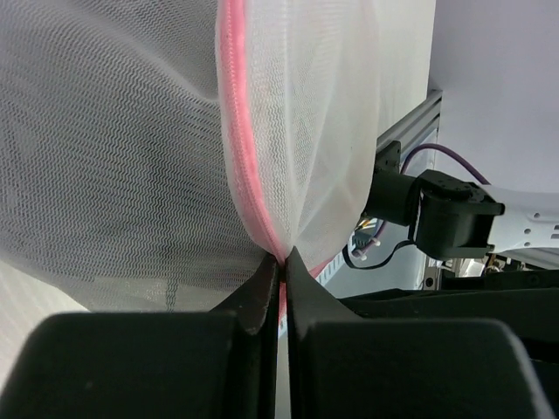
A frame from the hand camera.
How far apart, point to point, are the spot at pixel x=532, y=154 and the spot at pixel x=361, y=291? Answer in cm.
~38.8 cm
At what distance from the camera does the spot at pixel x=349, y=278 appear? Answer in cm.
50.4 cm from the camera.
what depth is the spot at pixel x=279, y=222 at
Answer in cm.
Somewhere near 13.8 cm.
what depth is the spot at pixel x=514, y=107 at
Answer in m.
Maybe 0.568 m.
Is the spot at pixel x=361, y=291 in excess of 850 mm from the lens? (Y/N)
N
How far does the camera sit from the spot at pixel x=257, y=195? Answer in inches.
The camera is 5.1 in from the spot at pixel x=257, y=195.
